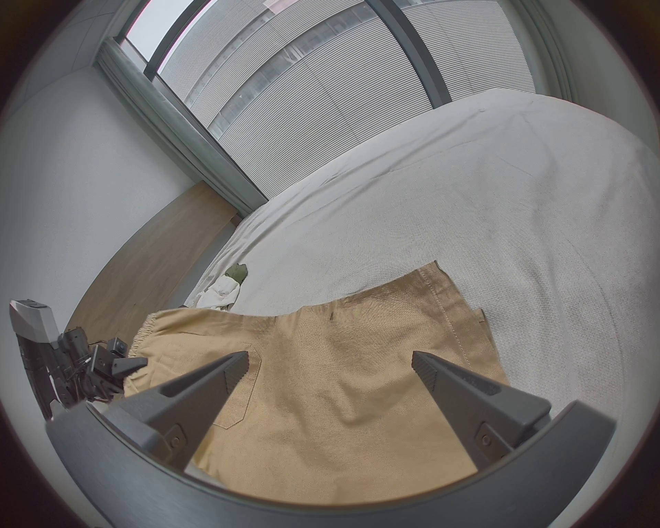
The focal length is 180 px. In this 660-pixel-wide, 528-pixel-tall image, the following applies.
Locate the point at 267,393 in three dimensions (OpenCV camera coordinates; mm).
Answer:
(-79, 163, 189)

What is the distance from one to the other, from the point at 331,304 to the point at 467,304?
0.154m

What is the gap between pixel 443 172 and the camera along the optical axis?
26.6 cm

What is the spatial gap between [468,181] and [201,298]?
2.314ft

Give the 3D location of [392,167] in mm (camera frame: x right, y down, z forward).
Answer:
(155, -241, 392)

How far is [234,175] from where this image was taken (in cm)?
111.1

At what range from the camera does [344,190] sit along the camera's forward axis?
460 millimetres

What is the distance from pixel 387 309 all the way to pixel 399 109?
1207 mm

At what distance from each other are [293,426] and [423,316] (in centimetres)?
17.4

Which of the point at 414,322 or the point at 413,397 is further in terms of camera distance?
the point at 414,322

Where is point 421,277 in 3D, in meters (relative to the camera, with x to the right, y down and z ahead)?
(0.092, 0.013, 0.165)

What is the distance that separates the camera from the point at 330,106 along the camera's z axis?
0.847 metres

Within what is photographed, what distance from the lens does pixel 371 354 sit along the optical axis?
0.157m

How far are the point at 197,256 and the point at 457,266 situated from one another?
4.116 feet

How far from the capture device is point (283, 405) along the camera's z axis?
0.167m

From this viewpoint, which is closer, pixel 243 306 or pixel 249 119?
pixel 243 306

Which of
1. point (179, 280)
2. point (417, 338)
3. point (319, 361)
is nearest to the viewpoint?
point (417, 338)

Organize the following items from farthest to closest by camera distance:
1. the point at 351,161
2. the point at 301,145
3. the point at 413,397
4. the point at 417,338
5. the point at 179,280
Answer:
1. the point at 301,145
2. the point at 179,280
3. the point at 351,161
4. the point at 417,338
5. the point at 413,397

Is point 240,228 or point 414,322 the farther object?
point 240,228

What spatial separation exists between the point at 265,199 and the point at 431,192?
1.272m

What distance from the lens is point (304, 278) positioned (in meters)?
0.306

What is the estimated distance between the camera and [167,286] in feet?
2.510

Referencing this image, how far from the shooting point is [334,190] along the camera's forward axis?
20.11 inches
